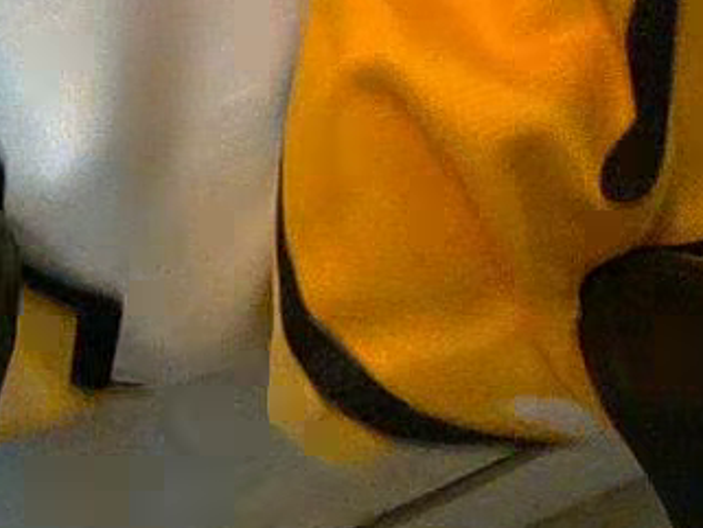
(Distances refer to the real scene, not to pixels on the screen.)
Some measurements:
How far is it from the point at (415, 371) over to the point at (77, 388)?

4.9 centimeters.

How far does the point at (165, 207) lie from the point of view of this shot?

11.1 centimeters.

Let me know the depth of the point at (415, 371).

10.4 centimeters.

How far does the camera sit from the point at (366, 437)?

11.3 centimeters.

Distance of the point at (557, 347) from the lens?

10.6 centimeters.

